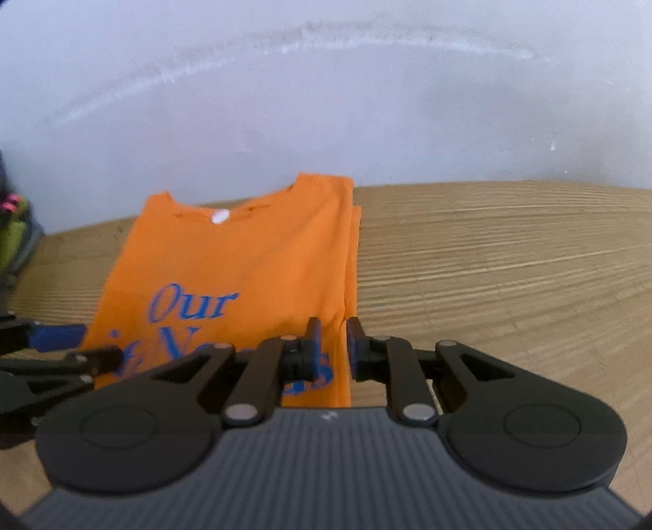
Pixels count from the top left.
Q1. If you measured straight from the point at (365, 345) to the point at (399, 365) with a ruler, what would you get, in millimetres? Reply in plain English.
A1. They're about 24 millimeters apart.

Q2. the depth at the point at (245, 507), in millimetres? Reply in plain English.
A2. Its depth is about 37 millimeters.

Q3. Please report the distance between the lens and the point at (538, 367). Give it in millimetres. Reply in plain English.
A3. Depth: 166 millimeters.

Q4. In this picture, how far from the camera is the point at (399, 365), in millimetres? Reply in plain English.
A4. Somewhere near 81 millimeters.

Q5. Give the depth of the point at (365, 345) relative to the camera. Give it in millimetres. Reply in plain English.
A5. It's 104 millimeters away.

